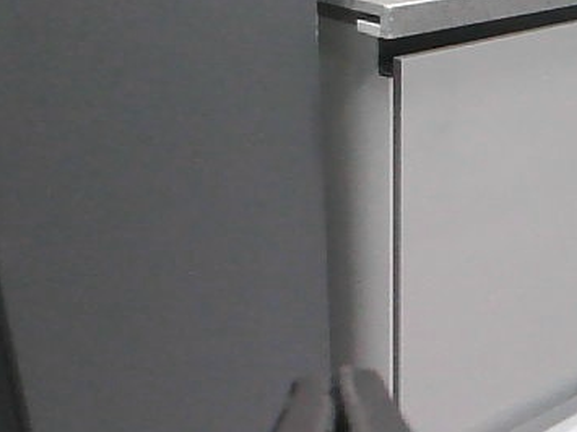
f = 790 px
Q1. Say the depth of the surface at (216,169).
A1. 0.808 m

Q2. Between the surface at (563,259) and the surface at (519,103), which is nearer the lens?
A2. The surface at (519,103)

Q3. What's the camera depth reading for the surface at (459,333)?
A3. 1.241 m

Q4. From this vantage point, how far off is the surface at (28,2)?
A4. 0.645 m

Q5. What's the depth of the surface at (449,184) in this frame?
A5. 1.114 m

Q6. how far between the surface at (519,103) and the surface at (28,2)
A6. 0.751 m

Q7. What is the direct line distance between the surface at (449,184) and the surface at (459,333)?
A7. 0.267 m

